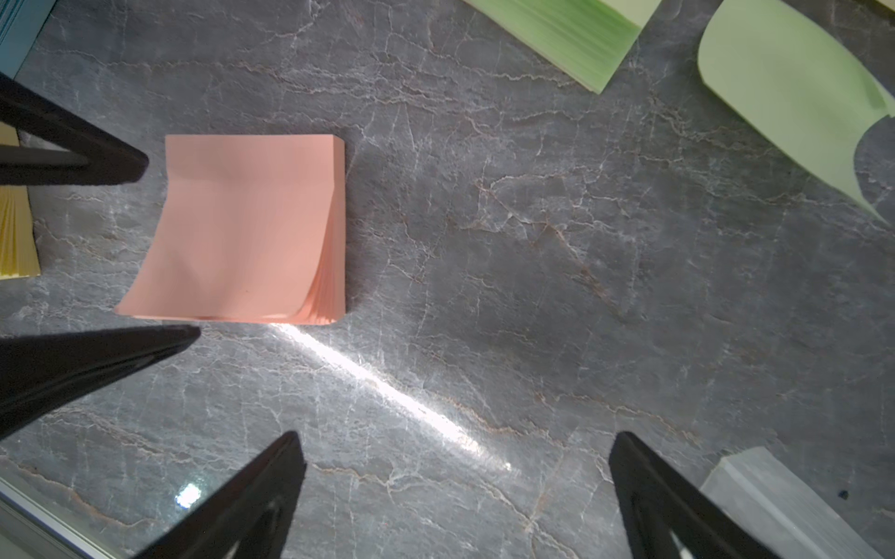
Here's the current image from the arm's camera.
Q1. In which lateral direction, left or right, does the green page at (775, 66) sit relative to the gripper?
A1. right

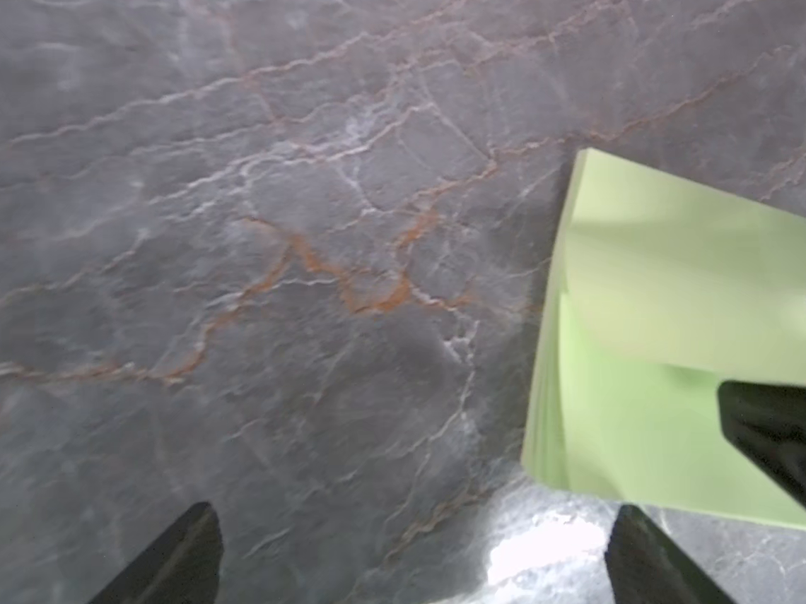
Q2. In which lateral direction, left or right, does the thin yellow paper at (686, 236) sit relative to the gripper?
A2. right

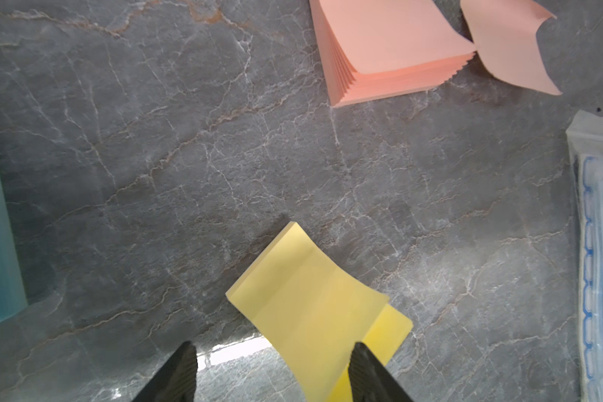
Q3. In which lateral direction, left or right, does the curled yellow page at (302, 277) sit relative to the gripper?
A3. right

